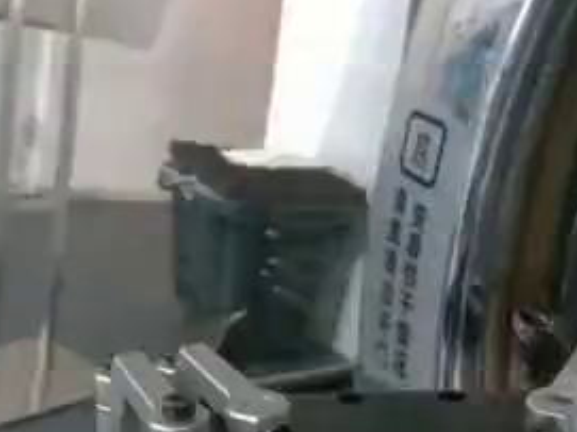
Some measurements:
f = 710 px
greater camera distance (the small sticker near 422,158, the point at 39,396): the point at 39,396
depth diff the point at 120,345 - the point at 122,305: -28 centimeters
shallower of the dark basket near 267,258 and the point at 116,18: the point at 116,18
